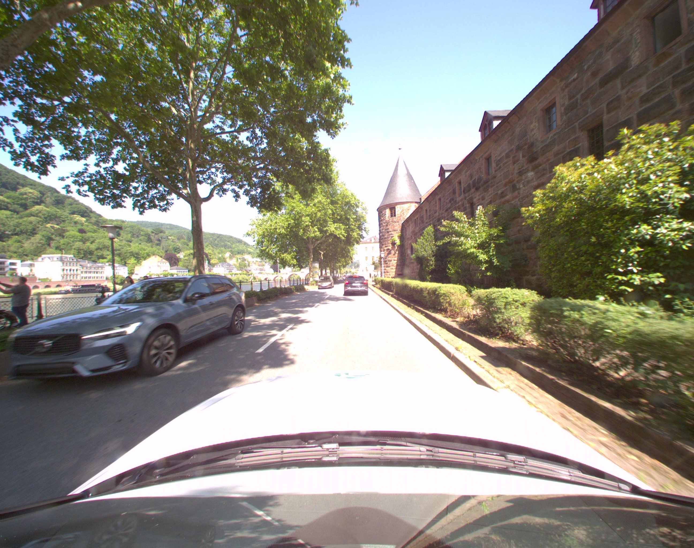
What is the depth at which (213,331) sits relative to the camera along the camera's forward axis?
5.84 m

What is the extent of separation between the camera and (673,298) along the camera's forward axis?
527cm

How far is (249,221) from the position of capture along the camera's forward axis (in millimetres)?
41605

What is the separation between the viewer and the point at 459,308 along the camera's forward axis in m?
6.53

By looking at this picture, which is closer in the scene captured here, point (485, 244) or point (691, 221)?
point (691, 221)

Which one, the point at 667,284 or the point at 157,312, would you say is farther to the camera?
the point at 667,284

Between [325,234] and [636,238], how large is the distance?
37.5m

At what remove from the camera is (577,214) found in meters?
6.79

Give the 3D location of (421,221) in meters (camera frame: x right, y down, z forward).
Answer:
(7.74, -5.55, 28.77)

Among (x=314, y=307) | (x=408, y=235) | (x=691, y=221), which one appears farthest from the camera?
(x=408, y=235)

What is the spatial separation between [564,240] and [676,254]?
2375 mm

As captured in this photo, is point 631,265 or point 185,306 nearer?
point 185,306

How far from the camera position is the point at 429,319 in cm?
758

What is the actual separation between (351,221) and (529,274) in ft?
97.9

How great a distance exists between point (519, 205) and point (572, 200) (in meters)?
4.31

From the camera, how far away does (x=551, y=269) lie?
25.6 feet

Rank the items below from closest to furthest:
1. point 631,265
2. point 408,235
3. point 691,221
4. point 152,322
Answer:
1. point 152,322
2. point 691,221
3. point 631,265
4. point 408,235

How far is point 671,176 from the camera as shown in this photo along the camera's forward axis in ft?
17.1

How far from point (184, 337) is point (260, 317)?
5.17 m

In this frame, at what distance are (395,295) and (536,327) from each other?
10.7 m

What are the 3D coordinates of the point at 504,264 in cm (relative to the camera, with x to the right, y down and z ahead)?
(693, -36, 1183)

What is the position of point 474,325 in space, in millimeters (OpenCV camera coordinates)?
(2549, 1091, 5416)

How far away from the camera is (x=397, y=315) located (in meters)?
9.30
